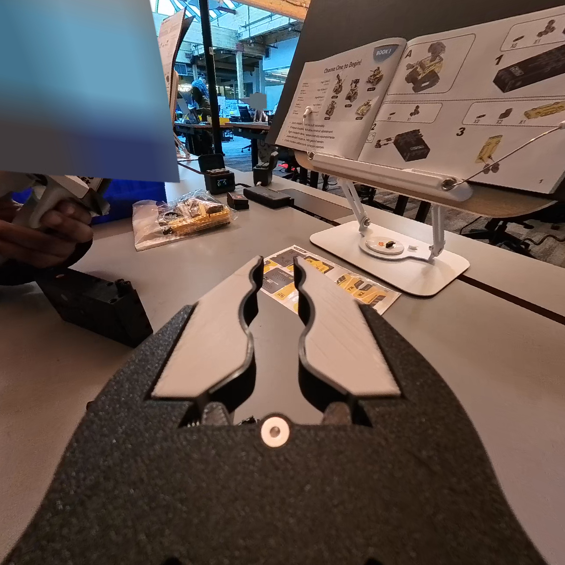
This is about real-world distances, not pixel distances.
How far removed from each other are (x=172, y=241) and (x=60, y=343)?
22.6 cm

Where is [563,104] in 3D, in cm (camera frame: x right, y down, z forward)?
(21.1, -13.3, 17.8)

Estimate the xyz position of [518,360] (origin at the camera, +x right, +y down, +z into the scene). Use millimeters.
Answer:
(230, 76, 231)

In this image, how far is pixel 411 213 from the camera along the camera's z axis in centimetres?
265.7

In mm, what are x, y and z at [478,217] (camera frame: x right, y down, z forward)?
(2076, -686, 2506)

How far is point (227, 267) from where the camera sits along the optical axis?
14.05 inches

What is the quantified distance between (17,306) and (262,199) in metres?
0.468

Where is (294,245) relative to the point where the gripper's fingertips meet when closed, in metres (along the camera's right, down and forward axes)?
(0.022, -0.051, 0.267)

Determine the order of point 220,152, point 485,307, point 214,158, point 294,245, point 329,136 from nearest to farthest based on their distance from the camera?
point 485,307, point 329,136, point 294,245, point 214,158, point 220,152

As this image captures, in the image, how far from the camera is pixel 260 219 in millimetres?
516

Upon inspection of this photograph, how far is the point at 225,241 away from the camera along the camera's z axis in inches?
16.73

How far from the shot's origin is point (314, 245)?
0.424m

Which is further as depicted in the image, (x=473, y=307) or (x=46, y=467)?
(x=473, y=307)

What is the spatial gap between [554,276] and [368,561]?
0.516 meters

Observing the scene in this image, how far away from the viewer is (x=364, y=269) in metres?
0.362

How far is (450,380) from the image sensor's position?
0.212 m

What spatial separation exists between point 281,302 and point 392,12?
1.184 feet

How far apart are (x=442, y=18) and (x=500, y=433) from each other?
38.2 cm

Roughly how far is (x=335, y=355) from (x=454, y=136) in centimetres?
26.7

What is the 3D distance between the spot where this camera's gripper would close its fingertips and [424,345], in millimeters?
190

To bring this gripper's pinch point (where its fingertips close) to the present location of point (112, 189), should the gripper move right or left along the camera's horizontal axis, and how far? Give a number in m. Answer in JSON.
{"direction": "left", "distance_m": 0.326}

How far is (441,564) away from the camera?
0.037 metres

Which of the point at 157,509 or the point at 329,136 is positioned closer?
the point at 157,509

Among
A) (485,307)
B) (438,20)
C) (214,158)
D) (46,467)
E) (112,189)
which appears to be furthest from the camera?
(214,158)

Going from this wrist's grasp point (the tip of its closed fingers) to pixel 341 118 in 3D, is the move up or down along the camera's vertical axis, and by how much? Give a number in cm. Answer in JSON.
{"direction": "up", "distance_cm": 20.7}

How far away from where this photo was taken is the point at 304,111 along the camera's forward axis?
377 millimetres

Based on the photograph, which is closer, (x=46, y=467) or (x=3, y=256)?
(x=46, y=467)
